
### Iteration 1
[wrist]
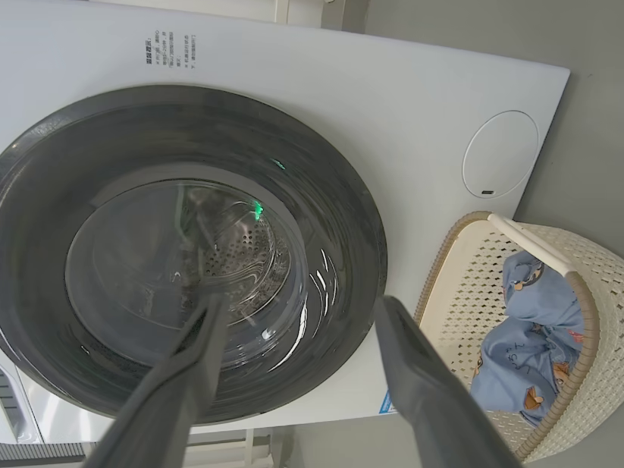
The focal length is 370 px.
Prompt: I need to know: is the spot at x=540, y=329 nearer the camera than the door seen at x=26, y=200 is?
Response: No.

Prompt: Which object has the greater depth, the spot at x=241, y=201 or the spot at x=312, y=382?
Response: spot at x=312, y=382


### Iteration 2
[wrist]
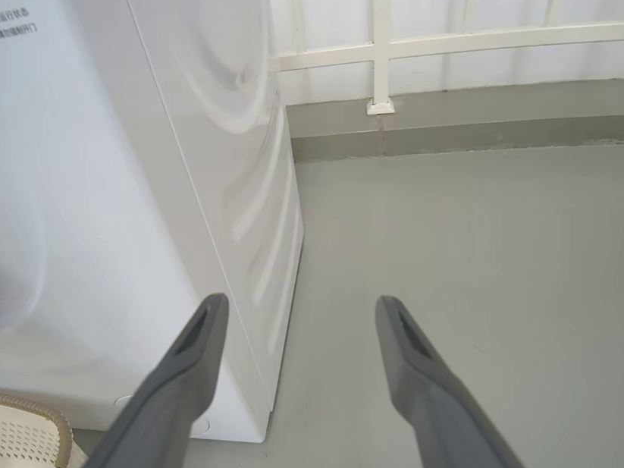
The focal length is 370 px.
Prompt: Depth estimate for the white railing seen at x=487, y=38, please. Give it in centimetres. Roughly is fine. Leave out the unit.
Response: 84

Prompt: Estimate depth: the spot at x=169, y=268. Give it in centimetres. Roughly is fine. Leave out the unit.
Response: 24

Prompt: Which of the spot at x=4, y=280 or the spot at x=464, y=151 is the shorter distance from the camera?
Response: spot at x=4, y=280

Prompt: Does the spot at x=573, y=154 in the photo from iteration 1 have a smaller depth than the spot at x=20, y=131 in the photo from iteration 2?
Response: No.

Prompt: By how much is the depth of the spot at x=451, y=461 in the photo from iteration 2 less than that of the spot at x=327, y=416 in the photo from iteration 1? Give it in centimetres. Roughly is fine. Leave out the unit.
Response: 55

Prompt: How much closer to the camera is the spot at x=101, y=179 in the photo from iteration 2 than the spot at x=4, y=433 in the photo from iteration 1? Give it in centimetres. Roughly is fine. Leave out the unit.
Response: 29

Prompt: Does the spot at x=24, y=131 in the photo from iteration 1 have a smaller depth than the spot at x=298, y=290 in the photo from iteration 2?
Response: Yes.

